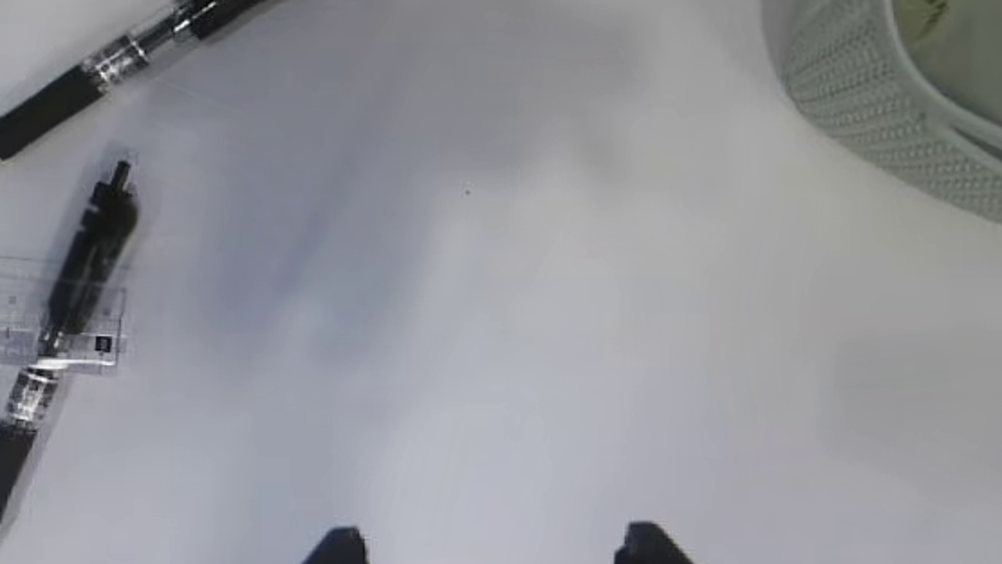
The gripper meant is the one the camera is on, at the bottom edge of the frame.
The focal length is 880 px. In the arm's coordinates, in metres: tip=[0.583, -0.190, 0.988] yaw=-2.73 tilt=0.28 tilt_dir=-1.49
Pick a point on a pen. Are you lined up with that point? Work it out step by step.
Pen: pixel (109, 217)
Spot straight below the gripper: (426, 347)
Gap right in the image ≈ -0.103 m
Gap up in the image ≈ 0.045 m
Image right, in the arm's axes = (cos(yaw), sin(yaw)) = (cos(-2.73), sin(-2.73)) = (-0.916, -0.400)
Image up, in the arm's axes = (-sin(yaw), cos(yaw)) = (0.400, -0.916)
Move = gap right × image right + gap up × image up = -0.103 × (-0.916, -0.400) + 0.045 × (0.400, -0.916) = (0.112, 0.000) m
Target = tip + move = (0.583, -0.190) + (0.112, 0.000) = (0.695, -0.190) m
Distance to move = √(0.112² + 0.000²) = 0.112 m
Lined up (within 0.02 m)? 0.112 ≥ 0.02, so no
